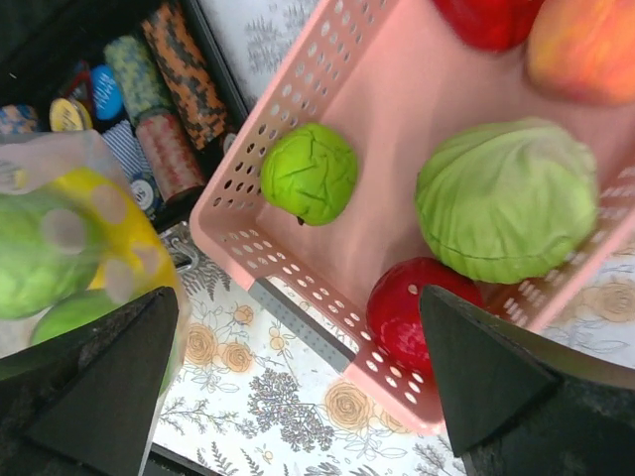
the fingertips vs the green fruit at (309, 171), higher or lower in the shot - lower
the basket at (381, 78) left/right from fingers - 0.063 metres right
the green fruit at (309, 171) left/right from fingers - 0.007 metres right
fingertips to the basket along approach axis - 0.223 metres
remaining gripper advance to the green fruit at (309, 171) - 0.134 metres
